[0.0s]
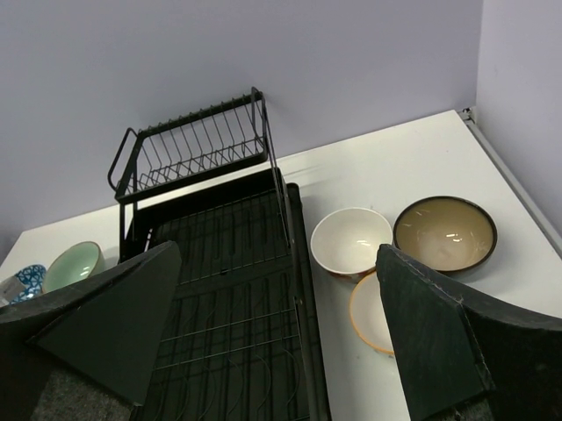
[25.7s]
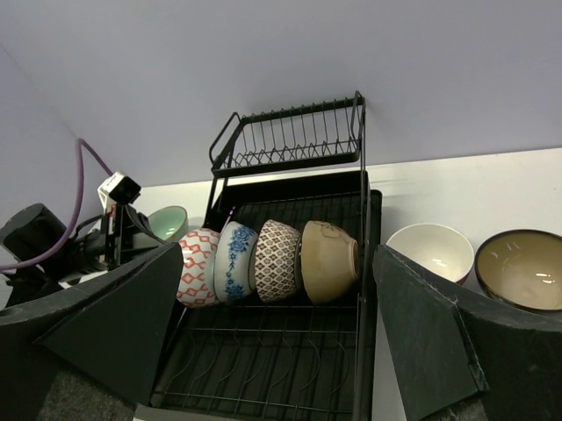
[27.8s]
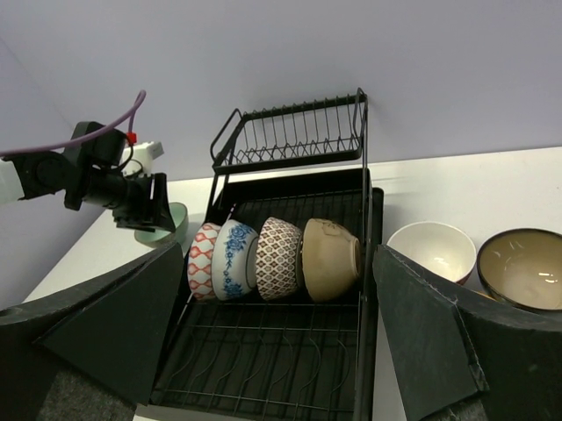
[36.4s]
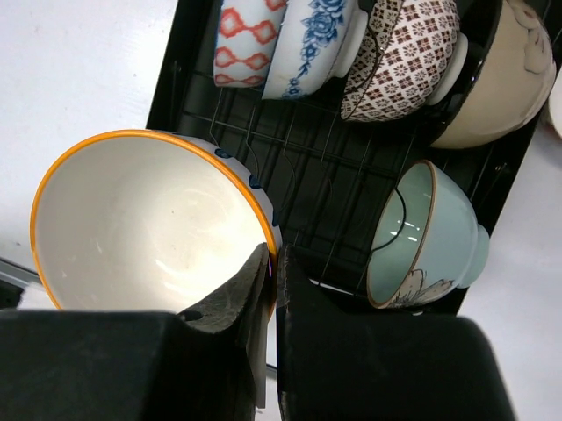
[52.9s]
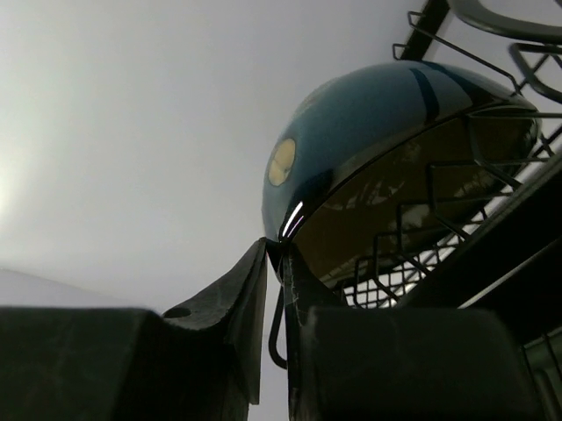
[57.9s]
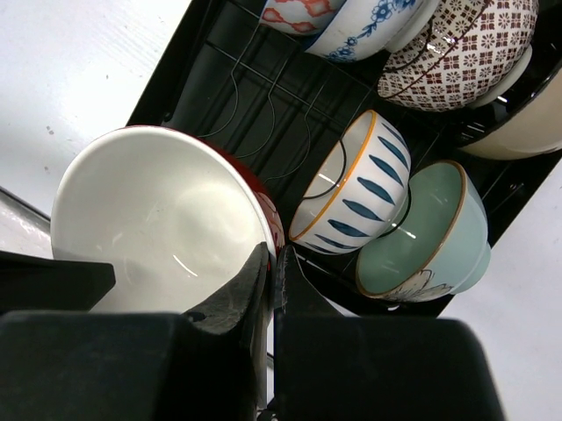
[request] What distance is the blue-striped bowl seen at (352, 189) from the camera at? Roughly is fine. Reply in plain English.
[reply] I'd say 21 centimetres.
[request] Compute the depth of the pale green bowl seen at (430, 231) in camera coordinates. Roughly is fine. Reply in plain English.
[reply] Roughly 28 centimetres.
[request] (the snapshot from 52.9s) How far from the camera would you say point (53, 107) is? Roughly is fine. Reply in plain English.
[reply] I'd say 36 centimetres.
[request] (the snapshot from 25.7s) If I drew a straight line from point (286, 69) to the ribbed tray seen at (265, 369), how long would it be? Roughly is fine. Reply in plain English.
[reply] roughly 53 centimetres
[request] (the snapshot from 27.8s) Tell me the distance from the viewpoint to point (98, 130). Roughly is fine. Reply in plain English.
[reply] Depth: 50 centimetres.
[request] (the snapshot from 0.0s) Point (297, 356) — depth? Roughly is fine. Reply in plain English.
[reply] Depth: 44 centimetres.
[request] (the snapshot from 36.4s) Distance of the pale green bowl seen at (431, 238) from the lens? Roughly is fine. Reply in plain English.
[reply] It's roughly 22 centimetres from the lens.
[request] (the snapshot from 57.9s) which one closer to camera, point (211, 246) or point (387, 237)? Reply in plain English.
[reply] Point (211, 246), it seems.
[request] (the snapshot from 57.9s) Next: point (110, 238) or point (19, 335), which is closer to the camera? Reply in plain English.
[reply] Point (19, 335), it seems.
